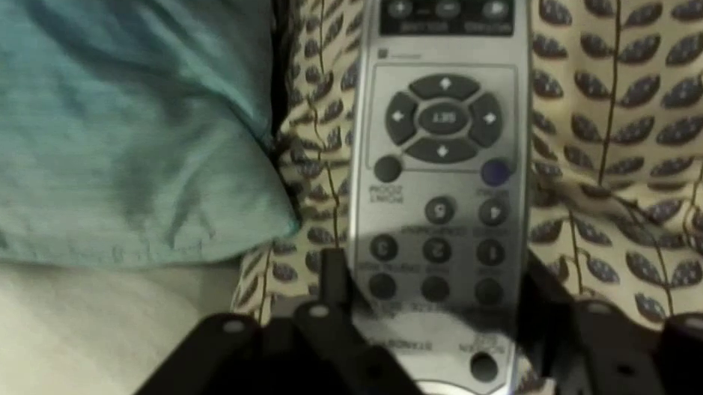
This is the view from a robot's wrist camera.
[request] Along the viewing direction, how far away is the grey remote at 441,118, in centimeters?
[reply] 15.2 centimeters
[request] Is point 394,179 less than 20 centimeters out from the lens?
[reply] Yep
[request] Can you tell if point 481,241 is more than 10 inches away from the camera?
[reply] Nope
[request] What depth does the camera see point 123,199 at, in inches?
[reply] 12.2 inches
